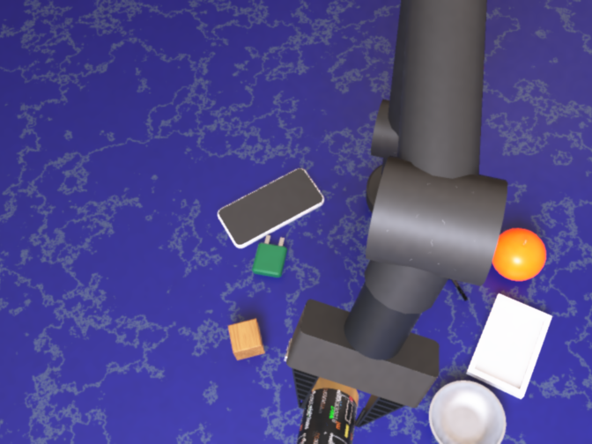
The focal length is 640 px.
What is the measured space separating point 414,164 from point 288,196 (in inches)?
22.92

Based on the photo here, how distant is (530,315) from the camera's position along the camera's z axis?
914mm

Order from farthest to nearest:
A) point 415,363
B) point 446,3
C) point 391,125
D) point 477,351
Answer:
1. point 477,351
2. point 391,125
3. point 415,363
4. point 446,3

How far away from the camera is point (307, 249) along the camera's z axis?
0.989 metres

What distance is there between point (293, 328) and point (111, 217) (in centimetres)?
35.0

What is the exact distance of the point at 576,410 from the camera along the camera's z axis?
854 millimetres

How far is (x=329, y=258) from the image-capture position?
98.0 centimetres

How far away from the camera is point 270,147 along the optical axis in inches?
42.51

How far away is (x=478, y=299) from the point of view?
0.934 metres

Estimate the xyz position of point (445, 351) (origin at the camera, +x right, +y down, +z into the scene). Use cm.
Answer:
(21.0, 18.1, 90.2)

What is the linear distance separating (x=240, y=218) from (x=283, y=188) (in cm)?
8.4

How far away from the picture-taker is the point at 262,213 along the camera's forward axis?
39.90 inches

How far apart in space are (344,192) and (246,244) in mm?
179

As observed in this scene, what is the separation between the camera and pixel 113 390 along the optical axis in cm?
90.8

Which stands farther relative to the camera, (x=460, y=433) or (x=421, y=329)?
(x=421, y=329)

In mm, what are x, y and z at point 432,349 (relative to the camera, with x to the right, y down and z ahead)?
(118, 111, 559)
